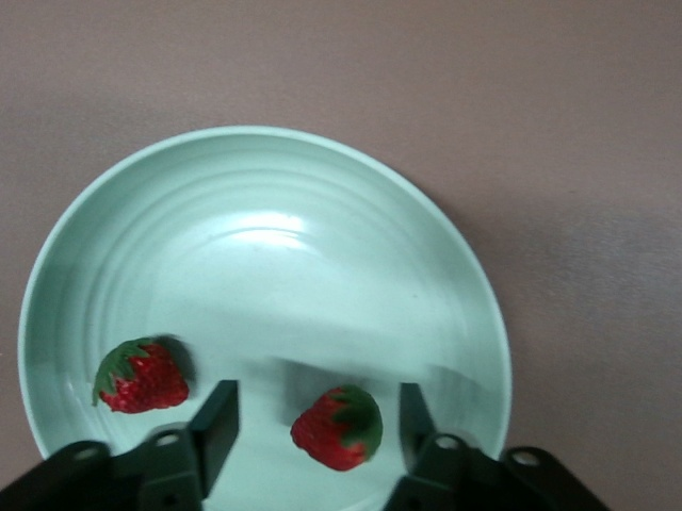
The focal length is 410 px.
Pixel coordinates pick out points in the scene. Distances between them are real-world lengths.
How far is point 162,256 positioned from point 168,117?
6.0 cm

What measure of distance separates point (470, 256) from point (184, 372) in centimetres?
13.6

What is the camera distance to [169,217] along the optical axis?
0.175m

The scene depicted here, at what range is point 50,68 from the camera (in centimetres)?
18.1

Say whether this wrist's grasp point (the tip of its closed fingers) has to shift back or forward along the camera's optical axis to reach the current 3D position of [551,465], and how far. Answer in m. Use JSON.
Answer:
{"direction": "back", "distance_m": 0.062}

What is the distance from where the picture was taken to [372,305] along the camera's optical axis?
0.575 feet

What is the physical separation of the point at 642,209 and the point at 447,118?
0.283 ft

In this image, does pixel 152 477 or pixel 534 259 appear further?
pixel 534 259

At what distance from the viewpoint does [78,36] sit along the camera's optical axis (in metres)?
0.178

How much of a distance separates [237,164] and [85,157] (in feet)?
0.249

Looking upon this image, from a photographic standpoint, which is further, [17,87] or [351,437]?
[17,87]

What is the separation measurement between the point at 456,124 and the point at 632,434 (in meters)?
0.153

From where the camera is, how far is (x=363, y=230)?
0.170 metres

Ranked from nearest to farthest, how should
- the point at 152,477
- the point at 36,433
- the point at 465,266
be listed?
the point at 152,477
the point at 465,266
the point at 36,433

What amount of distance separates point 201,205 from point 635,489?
0.736 feet

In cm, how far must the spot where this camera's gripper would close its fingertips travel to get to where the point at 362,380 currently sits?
2.6

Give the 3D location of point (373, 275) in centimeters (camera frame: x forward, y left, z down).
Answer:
(17.3, -1.2, 0.6)

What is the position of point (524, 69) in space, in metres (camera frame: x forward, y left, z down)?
(0.162, -0.071, -0.075)

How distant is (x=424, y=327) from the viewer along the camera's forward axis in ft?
0.564

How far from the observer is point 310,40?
0.168 m

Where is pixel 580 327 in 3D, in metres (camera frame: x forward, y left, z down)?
(0.173, -0.099, 0.028)

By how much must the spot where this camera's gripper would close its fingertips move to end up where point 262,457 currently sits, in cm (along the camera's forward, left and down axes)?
(2.5, 2.7, 2.9)

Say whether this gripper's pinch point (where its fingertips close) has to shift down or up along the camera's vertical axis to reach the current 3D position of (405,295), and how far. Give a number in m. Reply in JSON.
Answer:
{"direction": "up", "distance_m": 0.048}

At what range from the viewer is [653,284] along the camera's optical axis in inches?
6.60

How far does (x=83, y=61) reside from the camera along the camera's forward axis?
0.587ft

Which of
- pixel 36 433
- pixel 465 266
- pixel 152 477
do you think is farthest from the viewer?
pixel 36 433

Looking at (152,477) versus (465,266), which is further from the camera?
(465,266)
